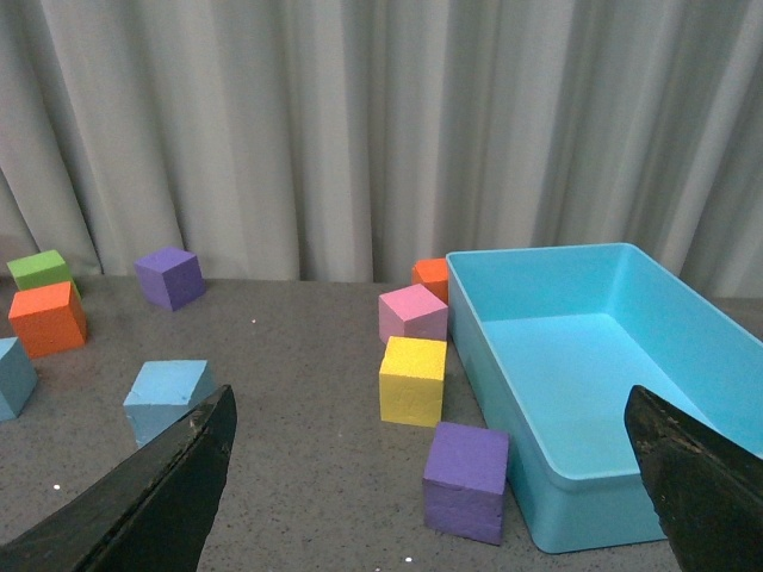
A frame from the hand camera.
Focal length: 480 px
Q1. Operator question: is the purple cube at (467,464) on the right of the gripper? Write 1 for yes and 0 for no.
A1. 1

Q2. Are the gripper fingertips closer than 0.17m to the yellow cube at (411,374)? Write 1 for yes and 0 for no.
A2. 0

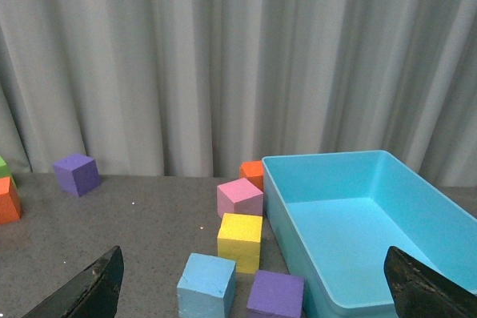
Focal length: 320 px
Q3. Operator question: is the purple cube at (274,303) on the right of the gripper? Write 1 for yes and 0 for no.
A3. 1

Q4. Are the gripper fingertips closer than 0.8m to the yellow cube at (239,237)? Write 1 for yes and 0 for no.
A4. 1

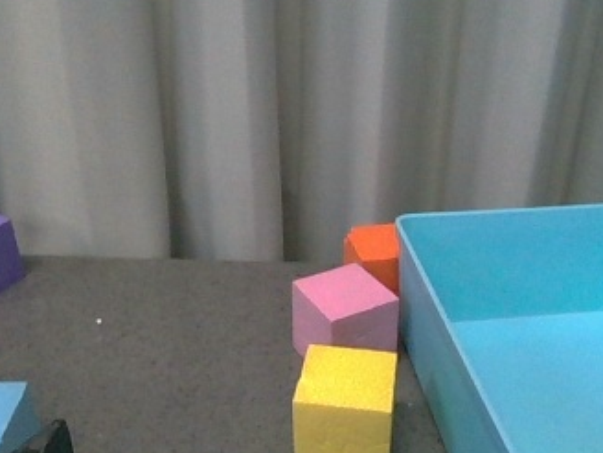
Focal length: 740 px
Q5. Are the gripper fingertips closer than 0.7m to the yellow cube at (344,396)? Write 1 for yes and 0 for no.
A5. 1

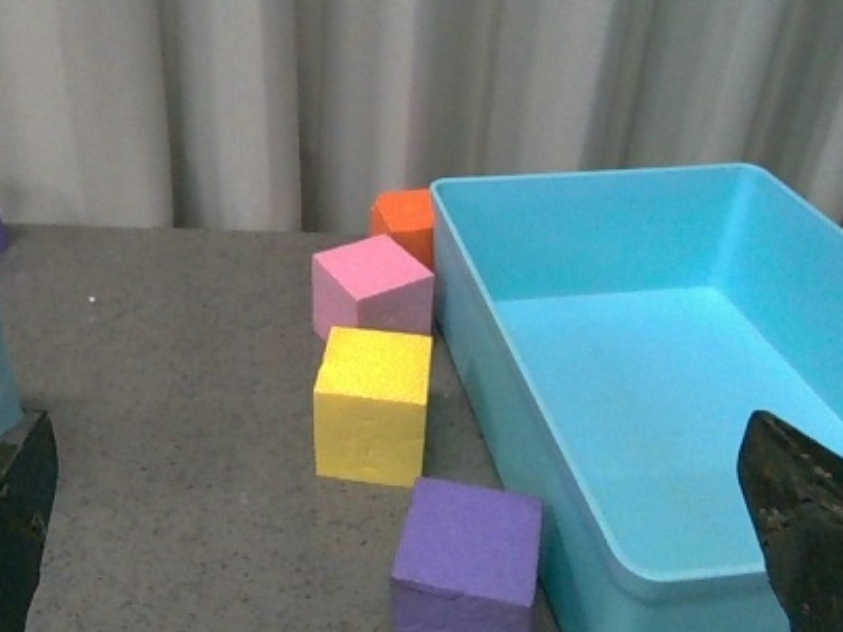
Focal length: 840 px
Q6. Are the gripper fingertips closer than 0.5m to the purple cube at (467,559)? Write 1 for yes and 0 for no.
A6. 1

